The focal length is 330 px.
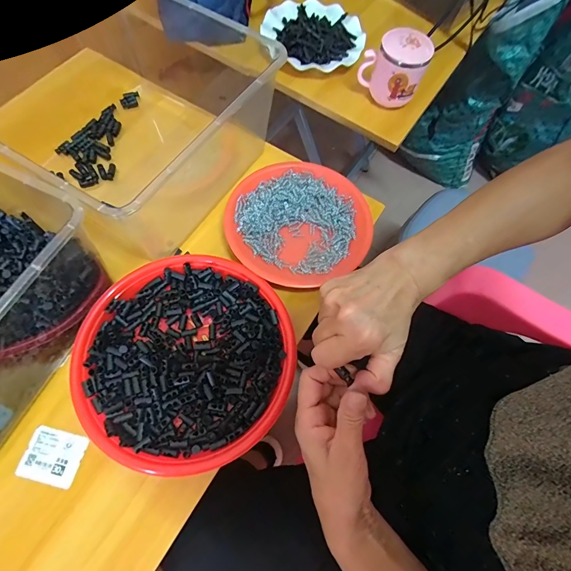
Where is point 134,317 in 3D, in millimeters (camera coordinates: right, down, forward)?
(-181, 39, 401)

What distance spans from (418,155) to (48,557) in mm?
1243

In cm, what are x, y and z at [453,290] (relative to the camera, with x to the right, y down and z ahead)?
(23.9, 0.7, 47.4)

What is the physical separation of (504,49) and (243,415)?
0.94m

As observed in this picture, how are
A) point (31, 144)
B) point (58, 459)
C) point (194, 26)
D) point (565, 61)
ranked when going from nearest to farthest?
point (58, 459) → point (31, 144) → point (194, 26) → point (565, 61)

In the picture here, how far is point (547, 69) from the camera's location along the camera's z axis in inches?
33.19

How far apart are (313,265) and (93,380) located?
0.29 metres

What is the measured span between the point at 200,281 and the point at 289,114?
64.1 cm

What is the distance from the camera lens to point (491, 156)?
3.734 ft

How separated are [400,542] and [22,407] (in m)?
0.41

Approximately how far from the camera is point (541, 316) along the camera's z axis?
1.484 ft

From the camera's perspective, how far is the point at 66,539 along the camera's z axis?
319 millimetres

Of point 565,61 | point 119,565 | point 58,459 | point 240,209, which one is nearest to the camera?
point 119,565

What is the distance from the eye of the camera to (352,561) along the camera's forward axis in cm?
26.1

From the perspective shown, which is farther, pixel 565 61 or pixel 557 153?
pixel 565 61

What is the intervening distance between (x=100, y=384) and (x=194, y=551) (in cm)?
21.2

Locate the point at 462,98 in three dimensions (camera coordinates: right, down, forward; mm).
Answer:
(475, -498, 910)

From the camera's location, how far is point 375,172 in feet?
3.84

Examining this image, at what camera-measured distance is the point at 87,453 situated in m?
0.35

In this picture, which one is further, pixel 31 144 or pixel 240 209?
pixel 31 144

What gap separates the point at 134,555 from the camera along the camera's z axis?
0.31m

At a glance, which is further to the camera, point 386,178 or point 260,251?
point 386,178

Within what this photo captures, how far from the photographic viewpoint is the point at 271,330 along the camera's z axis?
398 mm
